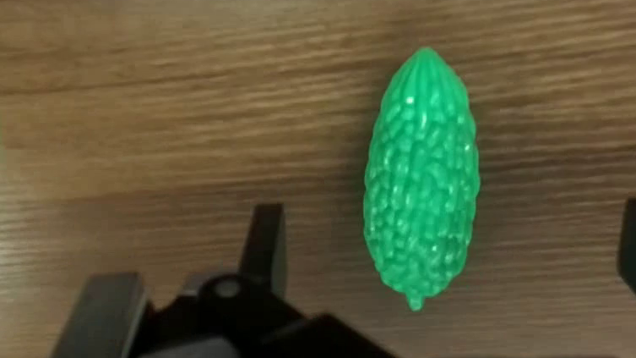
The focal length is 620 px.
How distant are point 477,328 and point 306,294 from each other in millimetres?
75

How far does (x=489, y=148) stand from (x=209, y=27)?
0.12 metres

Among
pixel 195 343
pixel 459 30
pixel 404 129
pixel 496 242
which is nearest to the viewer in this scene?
pixel 195 343

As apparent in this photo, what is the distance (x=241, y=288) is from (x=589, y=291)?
0.19 metres

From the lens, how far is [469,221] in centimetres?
22.0

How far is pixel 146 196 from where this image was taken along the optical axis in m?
0.26

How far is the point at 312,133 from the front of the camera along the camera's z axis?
0.25 m

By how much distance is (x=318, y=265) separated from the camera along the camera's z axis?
26.4cm

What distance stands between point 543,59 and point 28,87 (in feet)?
0.67

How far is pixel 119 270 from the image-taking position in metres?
0.27

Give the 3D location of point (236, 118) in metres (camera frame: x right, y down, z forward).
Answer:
(-0.033, -0.025, 0.250)

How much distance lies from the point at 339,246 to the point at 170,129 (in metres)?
0.08

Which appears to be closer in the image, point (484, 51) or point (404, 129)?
point (404, 129)

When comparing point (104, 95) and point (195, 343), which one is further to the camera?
point (104, 95)

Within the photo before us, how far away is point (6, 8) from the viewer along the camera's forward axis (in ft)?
0.81

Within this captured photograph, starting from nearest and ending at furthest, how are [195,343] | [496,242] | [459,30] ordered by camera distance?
[195,343], [459,30], [496,242]

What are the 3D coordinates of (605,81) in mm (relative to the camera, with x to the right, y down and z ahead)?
(112, -38, 236)

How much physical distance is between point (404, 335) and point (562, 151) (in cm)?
10.3

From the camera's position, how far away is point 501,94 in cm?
24.0

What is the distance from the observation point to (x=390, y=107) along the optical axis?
0.22 m

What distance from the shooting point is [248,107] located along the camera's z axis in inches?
9.81

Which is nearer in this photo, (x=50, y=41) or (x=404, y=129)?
(x=404, y=129)

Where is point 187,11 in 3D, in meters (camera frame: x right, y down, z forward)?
(-0.050, -0.065, 0.241)
